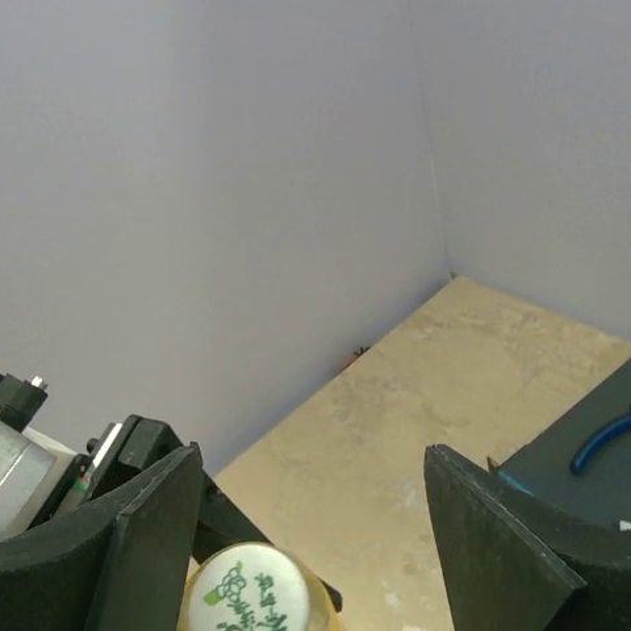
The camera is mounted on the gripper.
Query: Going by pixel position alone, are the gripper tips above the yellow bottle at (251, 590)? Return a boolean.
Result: true
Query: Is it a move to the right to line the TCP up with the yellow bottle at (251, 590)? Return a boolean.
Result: false
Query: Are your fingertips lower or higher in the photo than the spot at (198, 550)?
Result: higher
